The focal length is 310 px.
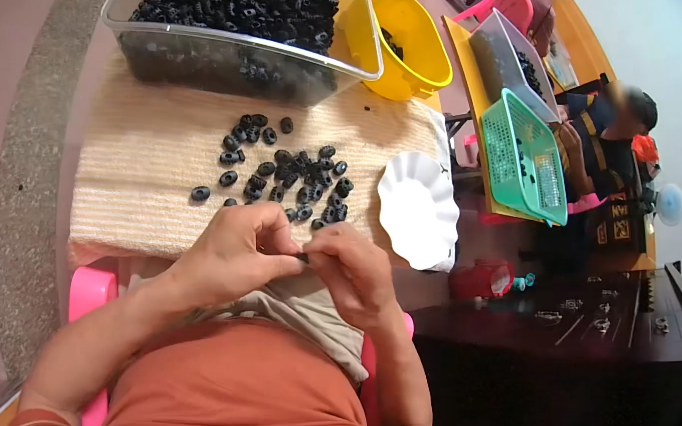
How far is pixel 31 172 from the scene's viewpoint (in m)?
0.531

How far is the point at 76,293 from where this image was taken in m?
0.232

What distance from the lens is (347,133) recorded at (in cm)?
45.8

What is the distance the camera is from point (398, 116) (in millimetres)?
528

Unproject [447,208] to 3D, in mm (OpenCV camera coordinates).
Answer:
(196, -11, 542)

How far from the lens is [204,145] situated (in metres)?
0.344

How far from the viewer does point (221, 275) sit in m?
0.239

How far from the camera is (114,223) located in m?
0.274

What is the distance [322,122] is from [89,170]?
32.2 cm

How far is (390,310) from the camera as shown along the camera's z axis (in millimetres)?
301

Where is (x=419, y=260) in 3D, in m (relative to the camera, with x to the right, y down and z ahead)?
(0.125, 0.073, 0.473)

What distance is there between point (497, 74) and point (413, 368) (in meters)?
0.801

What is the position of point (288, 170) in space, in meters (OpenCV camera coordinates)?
(-0.067, -0.055, 0.389)

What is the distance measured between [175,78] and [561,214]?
101.5cm

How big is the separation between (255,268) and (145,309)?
0.347ft

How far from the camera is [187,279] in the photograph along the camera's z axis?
0.226 meters
